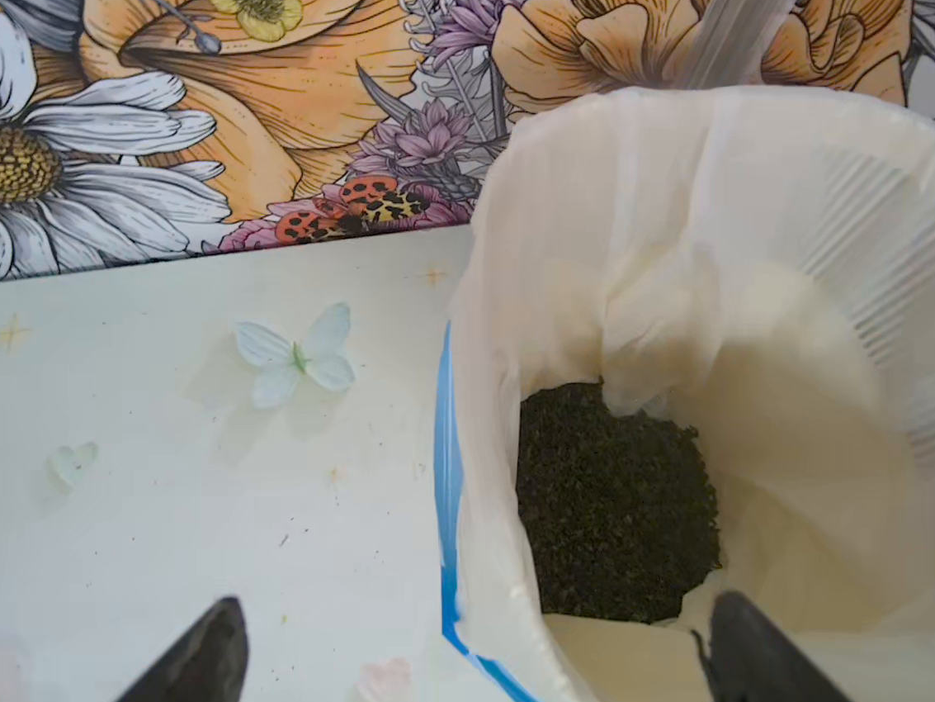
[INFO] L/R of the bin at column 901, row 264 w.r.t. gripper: Right
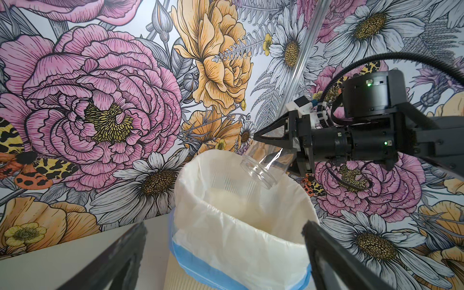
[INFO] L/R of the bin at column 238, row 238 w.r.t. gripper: Right
